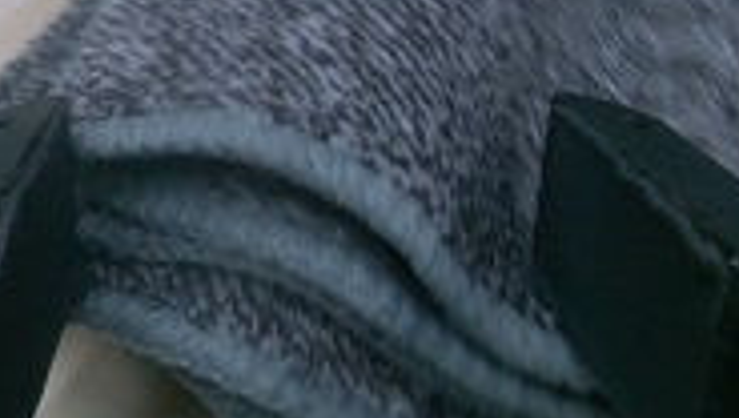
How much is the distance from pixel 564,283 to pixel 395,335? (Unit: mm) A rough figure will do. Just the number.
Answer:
19
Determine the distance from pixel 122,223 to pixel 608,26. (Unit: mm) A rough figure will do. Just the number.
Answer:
77
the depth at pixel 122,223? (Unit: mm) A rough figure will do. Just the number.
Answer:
95
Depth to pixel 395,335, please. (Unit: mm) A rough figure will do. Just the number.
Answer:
95
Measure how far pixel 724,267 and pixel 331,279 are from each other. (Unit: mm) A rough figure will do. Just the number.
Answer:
36
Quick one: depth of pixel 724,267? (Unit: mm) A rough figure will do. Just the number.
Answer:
75
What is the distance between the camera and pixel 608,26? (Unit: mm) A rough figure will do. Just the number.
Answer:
131
